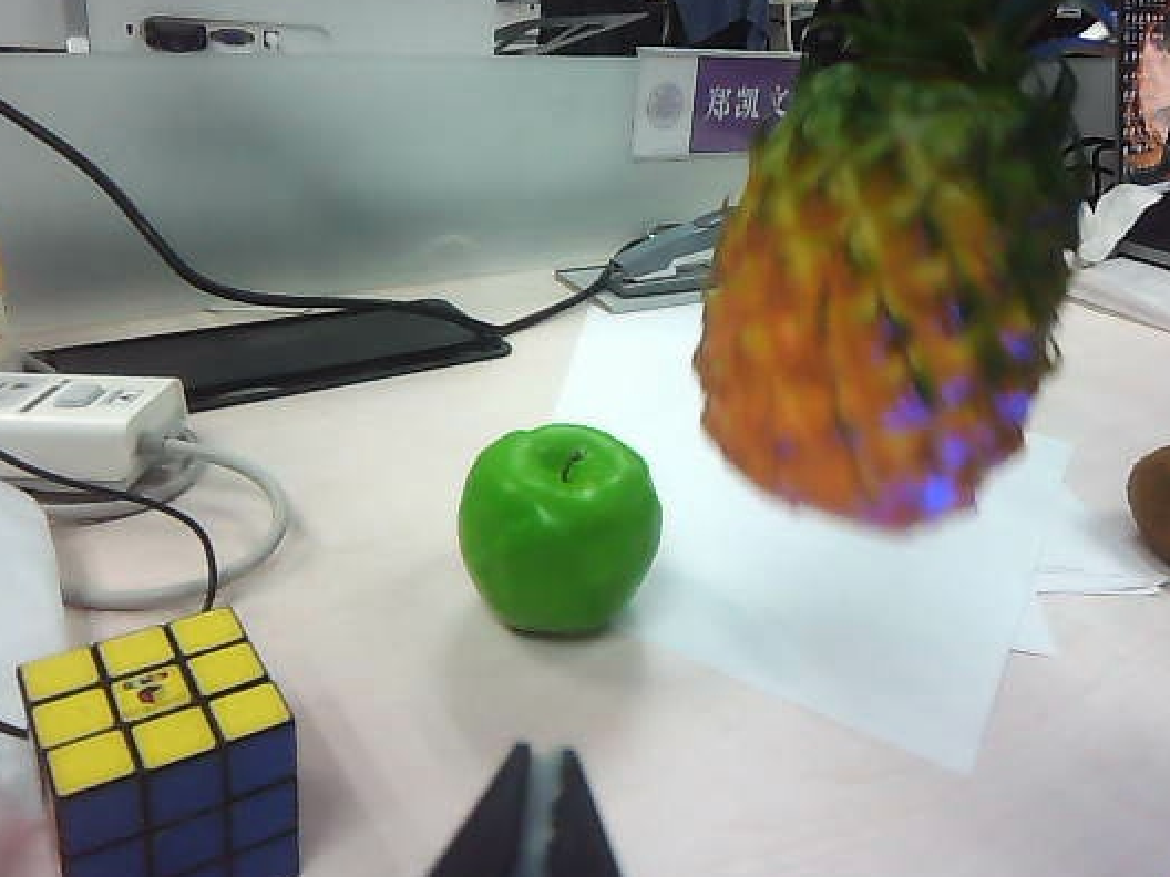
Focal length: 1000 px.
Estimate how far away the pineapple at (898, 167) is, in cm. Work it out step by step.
Actual size: about 8.5 cm
Endpoints: (764, 138), (1075, 206)
Size in the image = sqrt((1075 - 764)^2 + (206 - 138)^2) = 318 px
Distance = focal length * actual size / size in the image = 1000 * 8.5 / 318 = 26.7 cm
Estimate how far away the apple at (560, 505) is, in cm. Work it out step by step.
Actual size: about 8.1 cm
Endpoints: (560, 424), (560, 632)
Size in the image = 632 - 424 = 208 px
Distance = focal length * actual size / size in the image = 1000 * 8.1 / 208 = 38.9 cm
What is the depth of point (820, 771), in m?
0.341
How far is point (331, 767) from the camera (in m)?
0.326
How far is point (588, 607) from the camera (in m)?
0.376
